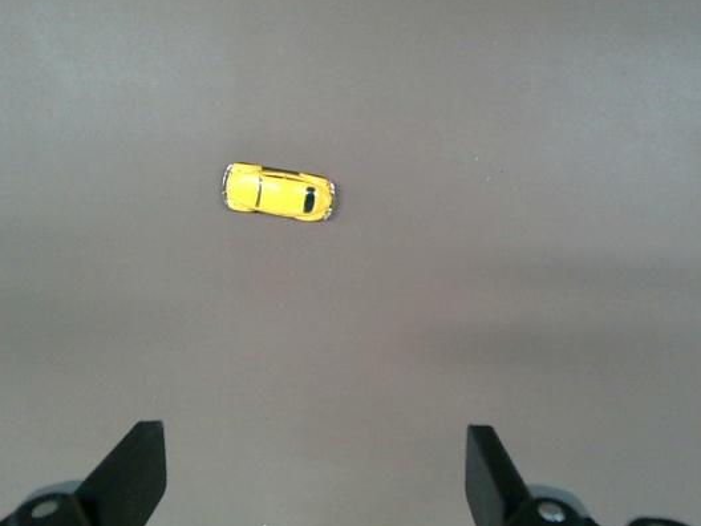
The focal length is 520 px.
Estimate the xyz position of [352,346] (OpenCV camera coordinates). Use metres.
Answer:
(0.002, 0.090, 0.563)

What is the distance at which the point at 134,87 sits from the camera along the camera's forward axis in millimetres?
507

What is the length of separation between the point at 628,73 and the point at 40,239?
62.6 cm

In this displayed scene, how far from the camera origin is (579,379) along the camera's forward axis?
0.565 m

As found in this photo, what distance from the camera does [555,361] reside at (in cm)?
56.1

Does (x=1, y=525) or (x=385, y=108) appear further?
(x=385, y=108)

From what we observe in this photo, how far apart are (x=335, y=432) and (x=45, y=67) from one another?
48.8 centimetres

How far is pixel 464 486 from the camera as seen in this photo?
0.596 meters

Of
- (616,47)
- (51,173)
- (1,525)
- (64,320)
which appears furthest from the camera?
(64,320)

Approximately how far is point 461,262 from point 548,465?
262 millimetres

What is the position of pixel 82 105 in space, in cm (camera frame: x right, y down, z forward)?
(-27.0, -15.9, 51.2)

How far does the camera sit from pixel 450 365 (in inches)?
22.25

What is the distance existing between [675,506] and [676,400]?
5.24 inches

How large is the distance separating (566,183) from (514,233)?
2.81 inches

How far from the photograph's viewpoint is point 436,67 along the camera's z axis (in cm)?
49.7

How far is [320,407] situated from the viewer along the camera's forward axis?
22.82 inches

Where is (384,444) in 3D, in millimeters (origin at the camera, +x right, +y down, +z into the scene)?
(38, 206, 588)

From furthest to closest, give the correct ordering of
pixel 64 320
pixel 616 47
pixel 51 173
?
pixel 64 320, pixel 51 173, pixel 616 47

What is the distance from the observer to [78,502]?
11.5 cm

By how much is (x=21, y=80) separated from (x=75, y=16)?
0.084 metres

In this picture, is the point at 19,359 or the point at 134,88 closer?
the point at 134,88

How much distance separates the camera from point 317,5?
48.7 centimetres

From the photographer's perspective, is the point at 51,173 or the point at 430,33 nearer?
the point at 430,33
